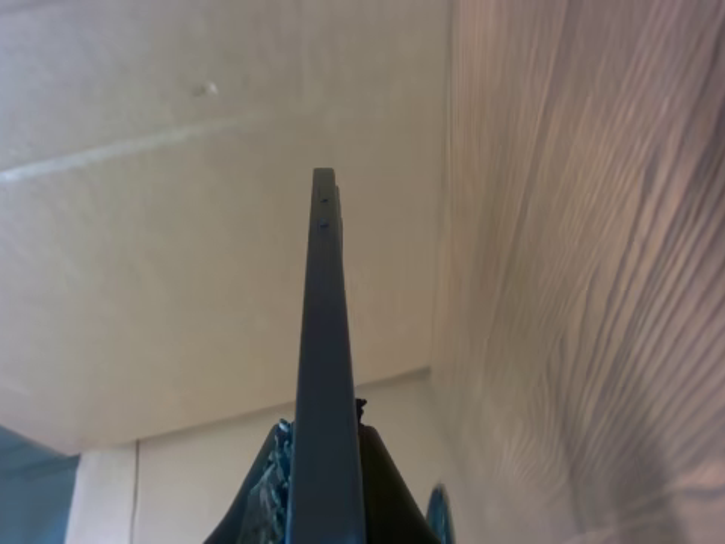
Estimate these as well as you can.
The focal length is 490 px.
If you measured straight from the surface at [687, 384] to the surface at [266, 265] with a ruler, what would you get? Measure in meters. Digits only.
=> 0.484
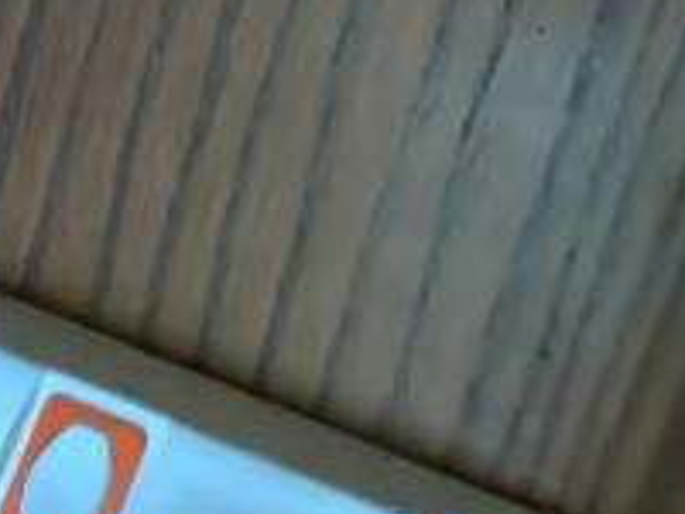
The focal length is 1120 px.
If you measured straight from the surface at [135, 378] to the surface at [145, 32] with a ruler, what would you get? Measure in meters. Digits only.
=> 0.047
